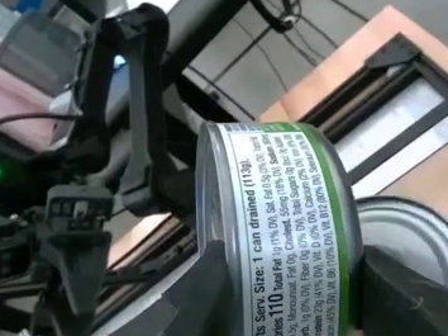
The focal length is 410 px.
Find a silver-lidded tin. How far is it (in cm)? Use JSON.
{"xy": [275, 204], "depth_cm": 9.8}
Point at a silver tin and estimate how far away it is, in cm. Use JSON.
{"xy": [222, 195], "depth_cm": 10.0}
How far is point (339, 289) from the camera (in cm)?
9.7
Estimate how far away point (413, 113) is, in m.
0.509
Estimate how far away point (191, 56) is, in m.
0.791
